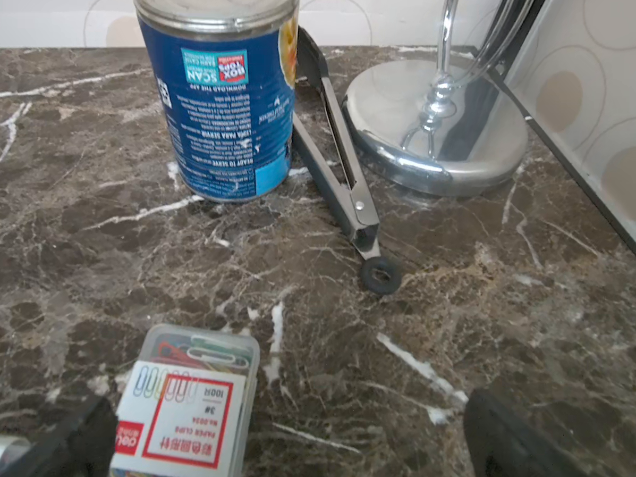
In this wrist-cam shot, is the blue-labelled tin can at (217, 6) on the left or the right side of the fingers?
left
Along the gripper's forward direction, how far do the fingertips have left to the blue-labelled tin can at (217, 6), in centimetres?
13.2
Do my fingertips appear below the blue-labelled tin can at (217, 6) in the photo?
yes
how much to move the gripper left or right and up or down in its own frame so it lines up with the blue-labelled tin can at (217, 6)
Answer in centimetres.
left 3.6, then up 9.3
